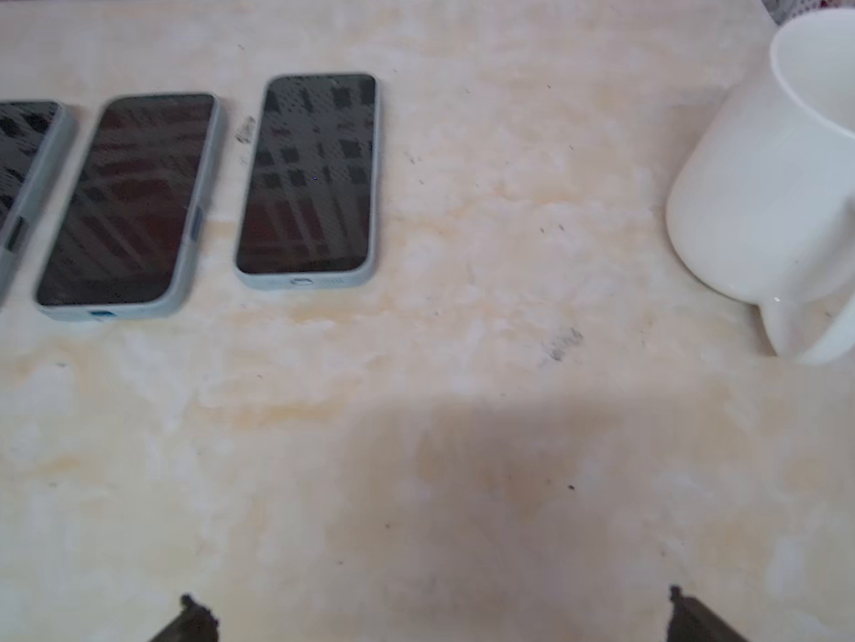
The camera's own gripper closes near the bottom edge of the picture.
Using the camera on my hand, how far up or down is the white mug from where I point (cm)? up 7.6 cm
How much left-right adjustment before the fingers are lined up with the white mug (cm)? right 14.3 cm
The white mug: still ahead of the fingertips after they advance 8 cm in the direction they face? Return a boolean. true
